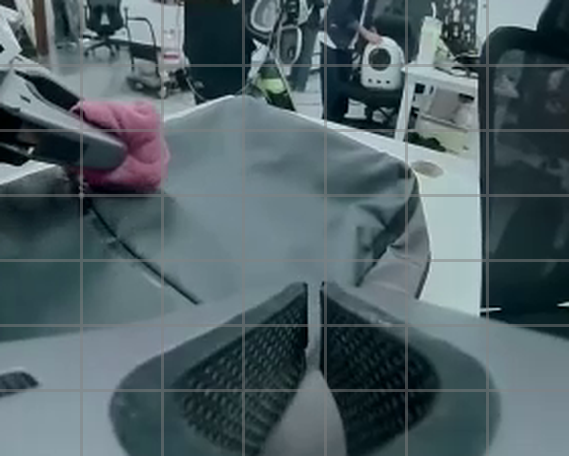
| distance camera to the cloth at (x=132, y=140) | 0.229 metres |
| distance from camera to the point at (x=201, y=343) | 0.077 metres |
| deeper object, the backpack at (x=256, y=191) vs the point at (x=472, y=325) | the backpack at (x=256, y=191) |
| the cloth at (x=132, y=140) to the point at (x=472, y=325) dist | 0.249 metres |
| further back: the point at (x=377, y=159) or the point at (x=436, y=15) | the point at (x=436, y=15) |
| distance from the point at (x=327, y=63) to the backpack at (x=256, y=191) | 2.230 metres |
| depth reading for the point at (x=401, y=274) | 0.244 metres |
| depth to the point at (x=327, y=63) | 2.123 metres |
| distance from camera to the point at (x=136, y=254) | 0.222 metres |
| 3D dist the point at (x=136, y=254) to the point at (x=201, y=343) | 0.169 metres |
